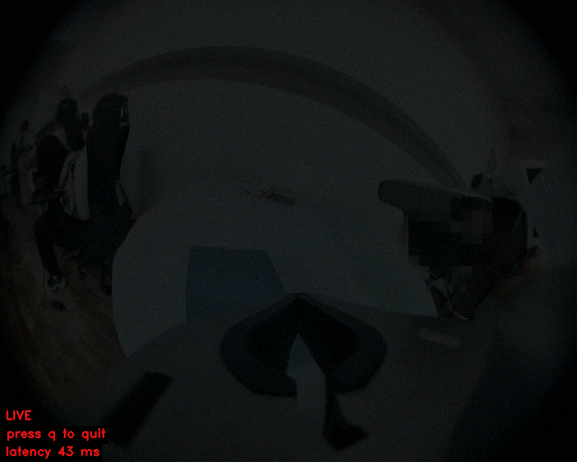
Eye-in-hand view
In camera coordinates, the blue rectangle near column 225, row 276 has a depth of 8.2 in.
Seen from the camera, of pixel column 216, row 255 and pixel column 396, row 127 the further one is pixel column 396, row 127.
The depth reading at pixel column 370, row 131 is 28.1 in.
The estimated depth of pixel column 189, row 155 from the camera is 29.2 in.
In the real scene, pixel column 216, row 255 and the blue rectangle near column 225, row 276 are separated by 2.1 in, point to point.
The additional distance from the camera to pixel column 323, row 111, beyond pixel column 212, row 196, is 8.6 in.
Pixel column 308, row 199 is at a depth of 30.9 in.
